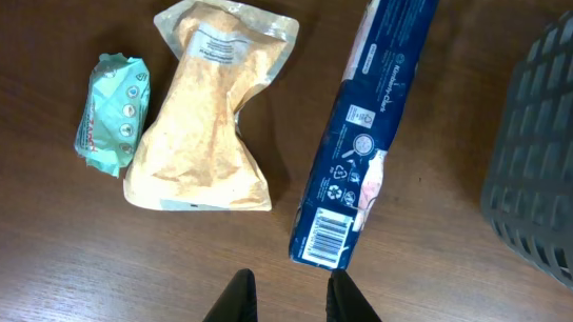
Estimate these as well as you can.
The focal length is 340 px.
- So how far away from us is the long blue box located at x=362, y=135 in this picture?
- approximately 11.0 in
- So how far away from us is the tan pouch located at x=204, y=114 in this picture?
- approximately 13.2 in
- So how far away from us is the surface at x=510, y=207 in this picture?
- approximately 10.8 in
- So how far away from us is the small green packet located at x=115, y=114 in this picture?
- approximately 13.0 in
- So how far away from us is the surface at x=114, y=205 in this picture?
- approximately 14.6 in
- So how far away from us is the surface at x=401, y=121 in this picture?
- approximately 13.8 in
